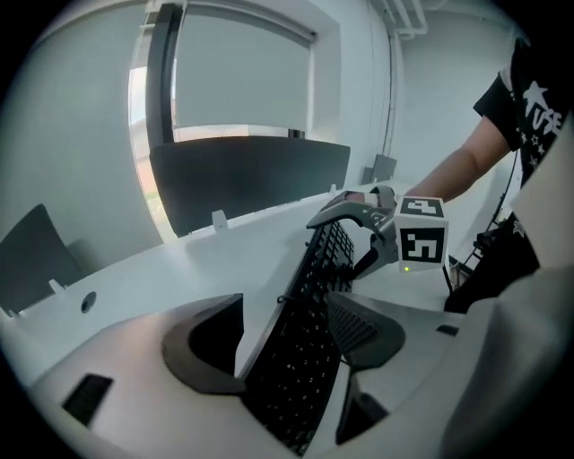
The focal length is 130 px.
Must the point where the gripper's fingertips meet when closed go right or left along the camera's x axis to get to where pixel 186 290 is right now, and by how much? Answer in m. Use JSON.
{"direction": "left", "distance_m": 0.196}

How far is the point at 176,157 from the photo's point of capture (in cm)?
22.4

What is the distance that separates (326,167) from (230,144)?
41.0 centimetres

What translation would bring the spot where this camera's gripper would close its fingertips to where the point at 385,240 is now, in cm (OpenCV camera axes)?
(11.9, -3.7, 4.2)

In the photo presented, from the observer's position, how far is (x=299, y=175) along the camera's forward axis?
472 millimetres

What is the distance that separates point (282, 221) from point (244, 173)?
0.181 m

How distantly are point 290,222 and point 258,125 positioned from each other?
0.495 metres

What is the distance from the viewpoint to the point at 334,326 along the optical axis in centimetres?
7.9

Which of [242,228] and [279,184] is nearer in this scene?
[242,228]

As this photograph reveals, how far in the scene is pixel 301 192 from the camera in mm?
525

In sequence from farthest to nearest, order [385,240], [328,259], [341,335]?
[328,259]
[385,240]
[341,335]

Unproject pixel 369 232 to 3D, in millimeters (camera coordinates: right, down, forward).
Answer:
(257, 14, 386)

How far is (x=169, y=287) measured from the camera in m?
0.204

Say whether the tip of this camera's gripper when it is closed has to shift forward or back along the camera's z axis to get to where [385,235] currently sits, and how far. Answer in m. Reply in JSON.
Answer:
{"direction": "forward", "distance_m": 0.036}

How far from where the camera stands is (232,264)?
0.271 meters

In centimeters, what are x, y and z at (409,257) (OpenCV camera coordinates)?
(15.7, 3.8, 13.6)

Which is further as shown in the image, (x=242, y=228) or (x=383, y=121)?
(x=383, y=121)

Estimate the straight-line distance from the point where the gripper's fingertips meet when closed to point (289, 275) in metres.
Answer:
0.149

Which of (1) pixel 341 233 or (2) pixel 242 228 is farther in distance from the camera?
(2) pixel 242 228

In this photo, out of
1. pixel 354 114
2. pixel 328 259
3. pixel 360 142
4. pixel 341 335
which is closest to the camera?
pixel 341 335

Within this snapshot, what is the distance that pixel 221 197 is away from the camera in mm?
340

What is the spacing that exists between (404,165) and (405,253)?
184.4 cm

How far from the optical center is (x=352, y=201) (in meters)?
0.181

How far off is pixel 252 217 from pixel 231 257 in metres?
0.185

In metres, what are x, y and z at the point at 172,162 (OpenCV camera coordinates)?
(-0.248, -0.142, 0.224)

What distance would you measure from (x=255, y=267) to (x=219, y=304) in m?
0.206

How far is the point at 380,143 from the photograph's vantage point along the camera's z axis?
1.074 metres
